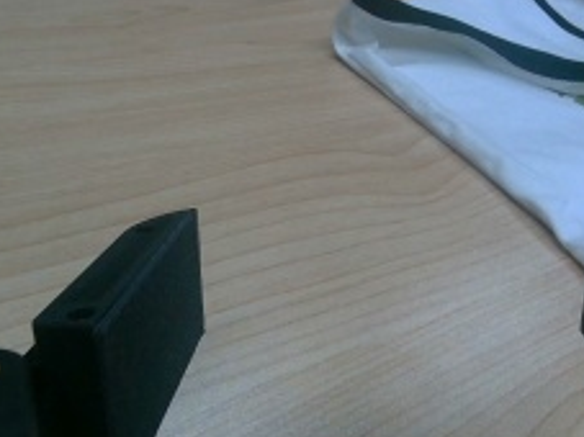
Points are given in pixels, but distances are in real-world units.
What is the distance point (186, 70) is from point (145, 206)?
0.309ft

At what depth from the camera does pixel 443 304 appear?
161 mm

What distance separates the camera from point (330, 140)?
0.727ft

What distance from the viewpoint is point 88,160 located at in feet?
0.671

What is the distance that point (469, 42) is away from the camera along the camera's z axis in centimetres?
26.8

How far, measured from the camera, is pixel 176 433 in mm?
131

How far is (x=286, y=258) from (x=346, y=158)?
0.192 ft

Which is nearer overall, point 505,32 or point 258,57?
point 258,57

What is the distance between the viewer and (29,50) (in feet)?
0.868

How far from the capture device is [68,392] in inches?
2.73

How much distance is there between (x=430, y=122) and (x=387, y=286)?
3.67 inches

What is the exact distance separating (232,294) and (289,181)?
0.055 metres

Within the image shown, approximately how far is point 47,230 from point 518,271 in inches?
5.79

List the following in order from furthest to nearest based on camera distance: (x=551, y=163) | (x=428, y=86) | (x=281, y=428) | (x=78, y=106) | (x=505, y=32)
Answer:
(x=505, y=32) > (x=428, y=86) > (x=78, y=106) > (x=551, y=163) > (x=281, y=428)

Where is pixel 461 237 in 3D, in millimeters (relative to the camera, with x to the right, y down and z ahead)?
(57, 6, 182)

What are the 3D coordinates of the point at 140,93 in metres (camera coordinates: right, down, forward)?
(-0.064, -0.053, 0.241)

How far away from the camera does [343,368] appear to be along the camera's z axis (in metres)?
0.144

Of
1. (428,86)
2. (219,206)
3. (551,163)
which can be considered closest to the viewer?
(219,206)

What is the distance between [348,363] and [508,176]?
102 millimetres

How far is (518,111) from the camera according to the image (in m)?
0.240

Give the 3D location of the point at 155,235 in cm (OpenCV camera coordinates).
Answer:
(-2.1, 0.3, 9.1)

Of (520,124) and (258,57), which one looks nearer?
(520,124)
